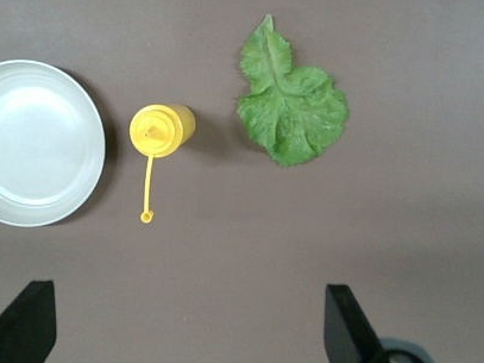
Input: In gripper terms, how much left/right and up/down until the tool tip points at the yellow bottle (cm)?
Output: Left 4.0 cm / up 3.1 cm
Input: Is the leaf leftward or rightward of the gripper?
Output: Right
Input: What's the distance from my viewpoint to the leaf (cm)?
Output: 52.9 cm
Input: The leaf relative to the end effector axis, up/down, as seen from the wrist camera (cm)?
Output: Up 3.4 cm
Input: How far does the hand have to reach forward to get level with the yellow bottle (cm)?
Output: 24.1 cm
